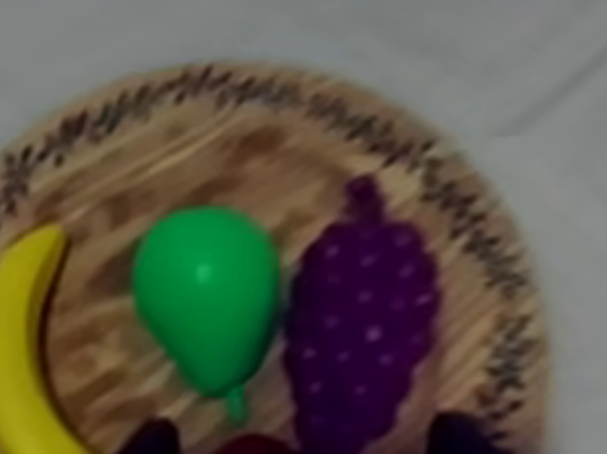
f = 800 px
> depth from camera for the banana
Approximately 31.2 cm
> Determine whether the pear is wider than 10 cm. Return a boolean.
False
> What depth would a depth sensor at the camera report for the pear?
Approximately 31.5 cm
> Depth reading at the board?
Approximately 39.5 cm
